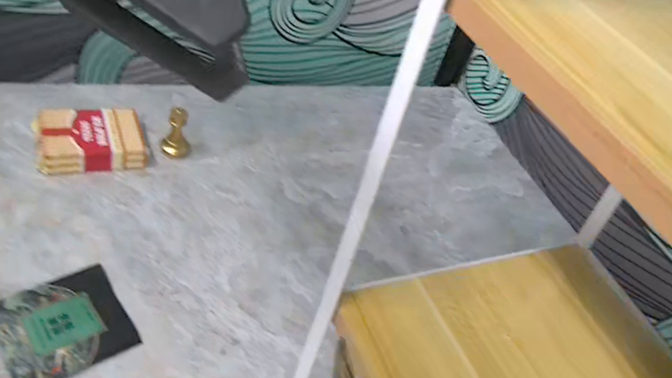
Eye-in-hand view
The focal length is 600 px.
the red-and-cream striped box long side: 9.6 centimeters
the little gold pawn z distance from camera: 58.9 centimeters
